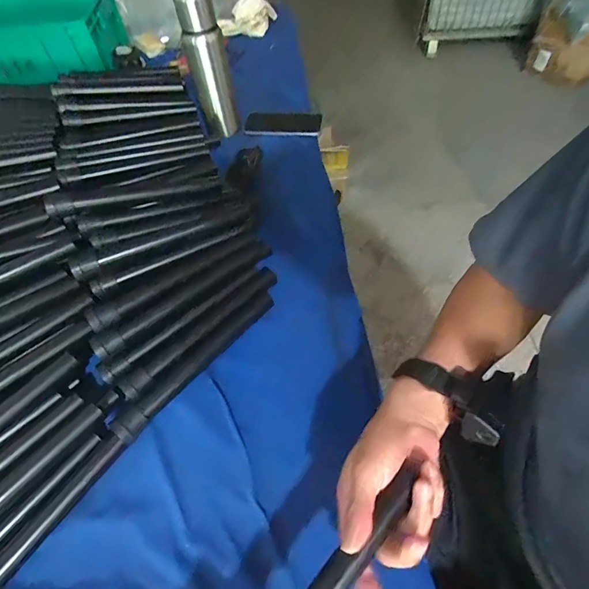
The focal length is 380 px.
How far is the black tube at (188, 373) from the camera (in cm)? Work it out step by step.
Endpoints: (116, 437), (267, 293)
Actual size ~ 26.4 cm
Apparent size = sqrt((267 - 116)**2 + (437 - 293)**2) = 209 px
Distance = focal length * actual size / apparent size = 380 * 26.4 / 209 = 48.0 cm
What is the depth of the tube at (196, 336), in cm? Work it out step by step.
Endpoints: (126, 401), (276, 281)
Actual size ~ 25.3 cm
Apparent size = sqrt((276 - 126)**2 + (401 - 281)**2) = 192 px
Distance = focal length * actual size / apparent size = 380 * 25.3 / 192 = 50.1 cm
